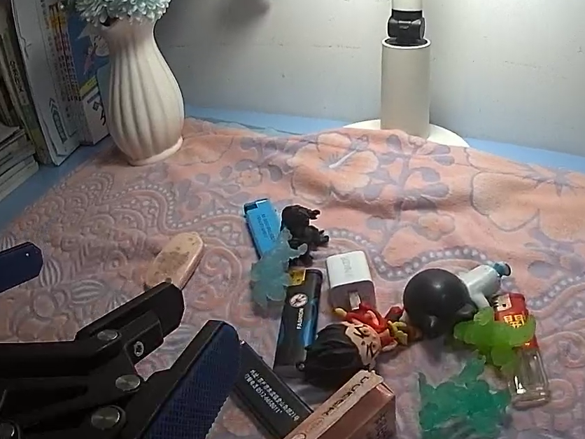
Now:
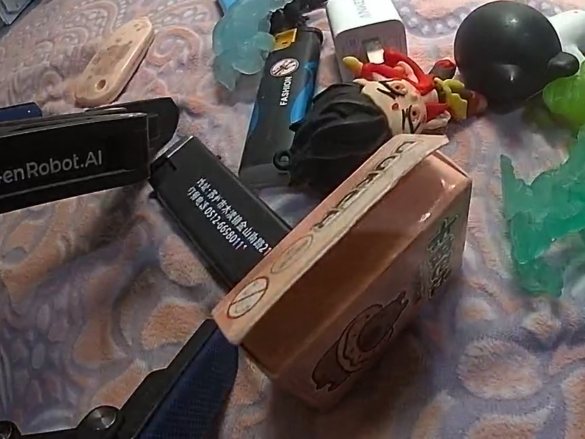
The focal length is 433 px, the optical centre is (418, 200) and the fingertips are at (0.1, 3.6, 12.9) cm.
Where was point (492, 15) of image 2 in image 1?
[426, 281]
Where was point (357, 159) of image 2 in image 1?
[342, 375]
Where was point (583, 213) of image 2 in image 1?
[463, 405]
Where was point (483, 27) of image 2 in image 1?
[419, 289]
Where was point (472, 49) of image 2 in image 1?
[412, 303]
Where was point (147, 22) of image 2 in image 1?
[198, 236]
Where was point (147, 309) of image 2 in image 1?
out of view
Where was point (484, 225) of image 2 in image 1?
[410, 408]
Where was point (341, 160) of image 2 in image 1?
[333, 371]
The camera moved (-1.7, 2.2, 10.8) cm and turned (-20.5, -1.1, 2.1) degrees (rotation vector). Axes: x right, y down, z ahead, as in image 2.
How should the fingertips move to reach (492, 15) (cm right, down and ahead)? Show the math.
In image 1: (426, 281)
Lens distortion: too large to triangulate
Estimated depth: about 14.0 cm
Right of the camera: about 2.6 cm
Down from the camera: about -6.5 cm
From the fingertips = (right, down, depth) - fingertips = (2.6, -6.5, 14.0) - (0.1, 3.6, 12.9) = (2.5, -10.1, 1.1) cm
Would the fingertips close on that exact spot? no
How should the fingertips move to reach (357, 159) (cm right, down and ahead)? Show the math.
In image 1: (342, 375)
Lens distortion: too large to triangulate
Estimated depth: about 11.8 cm
Right of the camera = (x - centre x) * depth / focal length = (357 - 418) * 11.8 / 433 = -1.7 cm
Down from the camera = (y - centre y) * depth / focal length = (159 - 200) * 11.8 / 433 = -1.1 cm
From the fingertips = (right, down, depth) - fingertips = (-1.7, -1.1, 11.8) - (0.1, 3.6, 12.9) = (-1.8, -4.7, -1.1) cm
Would the fingertips close on that exact spot? no
